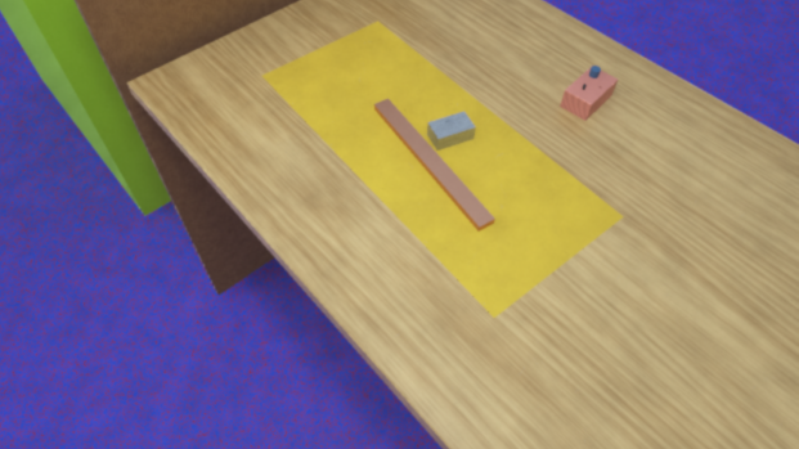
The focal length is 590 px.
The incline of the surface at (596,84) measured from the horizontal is 1°.
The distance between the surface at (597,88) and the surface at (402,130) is 0.335 m.
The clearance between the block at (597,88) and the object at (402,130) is 0.246 m.
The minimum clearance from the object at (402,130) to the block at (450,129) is 0.010 m.
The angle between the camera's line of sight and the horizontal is 55°.
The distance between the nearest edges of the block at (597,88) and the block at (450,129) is 0.171 m.
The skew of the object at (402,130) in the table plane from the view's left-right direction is 58°.
